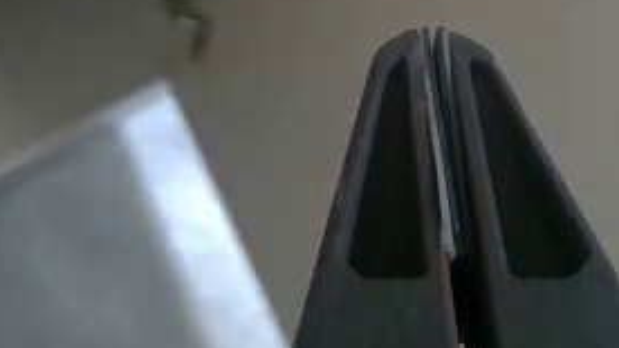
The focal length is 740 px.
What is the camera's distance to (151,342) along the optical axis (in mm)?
721

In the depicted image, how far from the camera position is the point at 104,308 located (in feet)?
2.362

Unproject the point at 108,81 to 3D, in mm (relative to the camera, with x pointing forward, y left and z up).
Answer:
(694, 187, 87)

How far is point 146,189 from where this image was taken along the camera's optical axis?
78.9 cm

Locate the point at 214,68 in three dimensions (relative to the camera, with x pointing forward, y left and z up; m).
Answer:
(0.645, 0.084, 0.094)

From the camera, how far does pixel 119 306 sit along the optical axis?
2.381ft

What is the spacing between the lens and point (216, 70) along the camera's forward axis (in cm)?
64.4

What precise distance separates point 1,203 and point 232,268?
23.2 centimetres

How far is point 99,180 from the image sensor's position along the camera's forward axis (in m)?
0.778

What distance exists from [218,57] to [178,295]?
0.253 meters

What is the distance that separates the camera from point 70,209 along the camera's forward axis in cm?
75.2

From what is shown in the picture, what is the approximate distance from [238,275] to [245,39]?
0.287 meters

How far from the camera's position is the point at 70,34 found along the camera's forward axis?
27.56 inches

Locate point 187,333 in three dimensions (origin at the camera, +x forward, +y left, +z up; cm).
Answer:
(73.6, 11.6, -15.1)

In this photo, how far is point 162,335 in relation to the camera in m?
0.727
